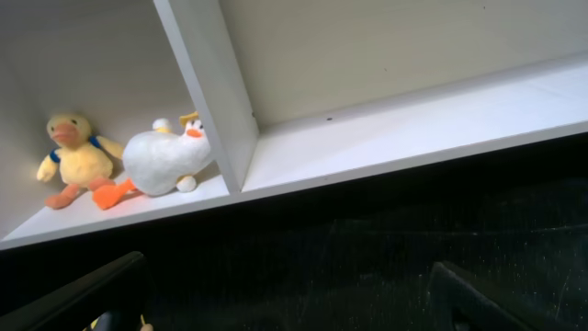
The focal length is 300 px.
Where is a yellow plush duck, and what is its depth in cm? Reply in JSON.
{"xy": [80, 159], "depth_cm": 41.3}
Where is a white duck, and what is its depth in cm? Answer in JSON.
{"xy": [166, 156], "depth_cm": 33.5}
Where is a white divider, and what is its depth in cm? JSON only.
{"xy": [193, 19], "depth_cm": 29.2}
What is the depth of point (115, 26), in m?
0.384
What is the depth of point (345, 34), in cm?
42.1
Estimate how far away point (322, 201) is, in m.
0.414
